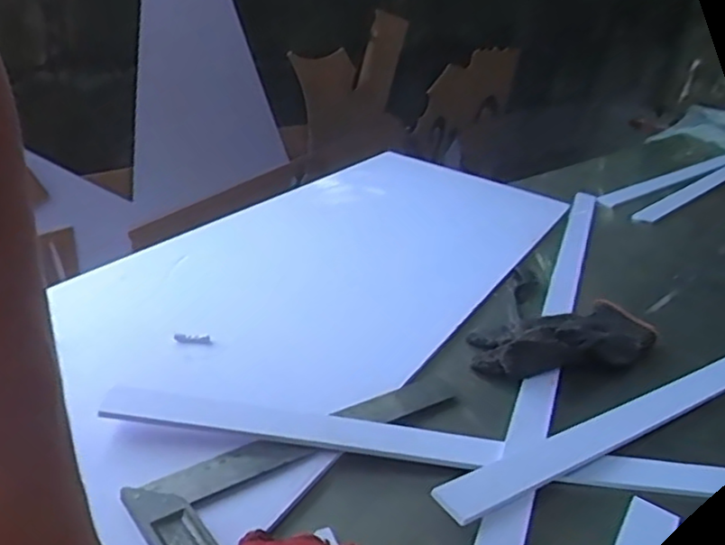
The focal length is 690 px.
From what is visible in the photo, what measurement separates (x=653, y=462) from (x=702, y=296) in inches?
13.22

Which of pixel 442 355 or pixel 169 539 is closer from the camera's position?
pixel 169 539

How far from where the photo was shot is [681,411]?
0.52m

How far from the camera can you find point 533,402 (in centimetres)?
50.0

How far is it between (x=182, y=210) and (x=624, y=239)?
1.03 metres

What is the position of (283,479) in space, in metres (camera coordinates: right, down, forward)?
(-0.046, 0.121, 0.402)

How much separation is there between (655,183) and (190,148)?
3.075ft

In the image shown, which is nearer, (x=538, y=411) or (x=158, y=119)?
(x=538, y=411)

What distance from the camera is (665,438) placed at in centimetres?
48.9

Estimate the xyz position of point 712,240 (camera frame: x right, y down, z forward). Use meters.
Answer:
(0.432, -0.039, 0.845)

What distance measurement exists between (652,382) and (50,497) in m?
0.47

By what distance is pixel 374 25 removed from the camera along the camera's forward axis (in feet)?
4.73

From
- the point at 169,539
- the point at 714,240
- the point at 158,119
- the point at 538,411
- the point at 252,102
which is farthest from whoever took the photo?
the point at 158,119

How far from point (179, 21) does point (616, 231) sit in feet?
3.11

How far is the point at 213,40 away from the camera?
4.321 feet

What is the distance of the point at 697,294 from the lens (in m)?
0.74

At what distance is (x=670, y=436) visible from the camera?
492 mm

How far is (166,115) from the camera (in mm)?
1484

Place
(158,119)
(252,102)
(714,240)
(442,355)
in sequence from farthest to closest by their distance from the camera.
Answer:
(158,119) → (252,102) → (714,240) → (442,355)

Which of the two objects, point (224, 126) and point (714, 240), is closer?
point (714, 240)

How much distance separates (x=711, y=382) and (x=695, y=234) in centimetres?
35.6

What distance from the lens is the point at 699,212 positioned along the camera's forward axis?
3.129 feet

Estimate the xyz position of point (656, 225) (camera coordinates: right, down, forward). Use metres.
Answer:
(0.375, -0.060, 0.876)
